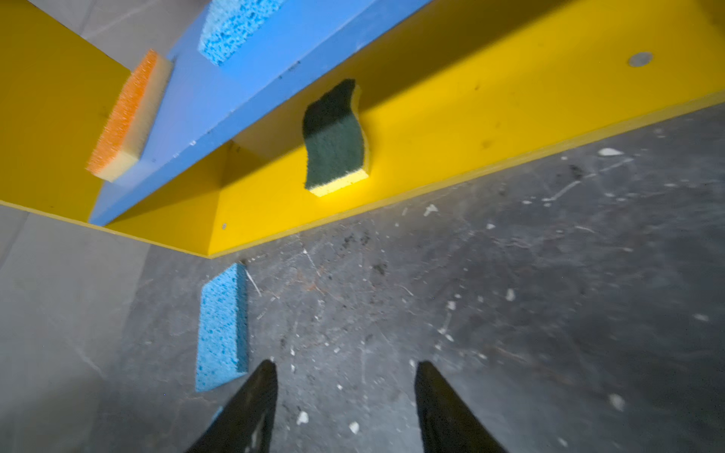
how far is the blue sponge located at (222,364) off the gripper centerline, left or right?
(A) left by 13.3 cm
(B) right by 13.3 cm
(A)
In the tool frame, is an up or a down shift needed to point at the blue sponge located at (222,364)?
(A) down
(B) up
(A)
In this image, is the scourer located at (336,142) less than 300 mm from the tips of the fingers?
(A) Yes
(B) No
(A)
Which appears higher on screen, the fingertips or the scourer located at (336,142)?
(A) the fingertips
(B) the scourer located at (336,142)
(B)
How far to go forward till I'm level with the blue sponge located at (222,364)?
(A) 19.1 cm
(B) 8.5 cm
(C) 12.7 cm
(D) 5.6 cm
(C)
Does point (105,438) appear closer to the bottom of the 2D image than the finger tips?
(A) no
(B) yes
(B)
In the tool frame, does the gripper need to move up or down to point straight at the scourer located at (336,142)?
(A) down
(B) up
(B)
